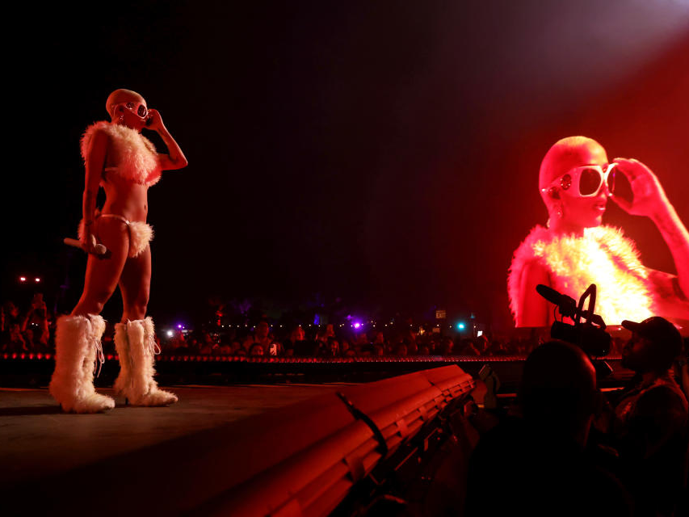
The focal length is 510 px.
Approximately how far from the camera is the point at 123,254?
146 inches

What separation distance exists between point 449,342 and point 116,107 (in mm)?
11114

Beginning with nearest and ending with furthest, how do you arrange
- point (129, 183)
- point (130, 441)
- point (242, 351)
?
point (130, 441), point (129, 183), point (242, 351)

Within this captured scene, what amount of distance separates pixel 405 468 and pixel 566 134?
19.9 metres

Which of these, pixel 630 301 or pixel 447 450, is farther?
pixel 630 301

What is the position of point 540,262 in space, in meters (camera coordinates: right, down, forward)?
(6.36, 0.12, 16.35)

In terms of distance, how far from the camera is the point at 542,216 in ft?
63.7

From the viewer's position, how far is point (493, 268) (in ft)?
78.0

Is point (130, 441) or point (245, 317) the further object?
point (245, 317)

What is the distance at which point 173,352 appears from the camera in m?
8.23

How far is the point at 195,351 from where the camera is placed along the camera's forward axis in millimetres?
8344

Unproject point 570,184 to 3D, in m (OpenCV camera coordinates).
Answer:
(7.06, -2.30, 15.70)

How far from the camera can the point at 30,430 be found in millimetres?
2424

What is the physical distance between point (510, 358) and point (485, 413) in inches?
309

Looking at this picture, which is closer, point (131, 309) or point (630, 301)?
point (131, 309)

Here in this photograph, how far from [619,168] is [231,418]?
55.0ft

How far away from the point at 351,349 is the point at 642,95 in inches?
629

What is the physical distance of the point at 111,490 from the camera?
76cm

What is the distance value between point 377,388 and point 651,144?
1984 cm

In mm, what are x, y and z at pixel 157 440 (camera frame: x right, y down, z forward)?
(-788, 767, 2165)

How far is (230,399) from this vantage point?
13.8 ft

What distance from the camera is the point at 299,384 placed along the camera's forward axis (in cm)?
722

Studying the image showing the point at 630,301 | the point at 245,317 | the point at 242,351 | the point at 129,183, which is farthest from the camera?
the point at 245,317
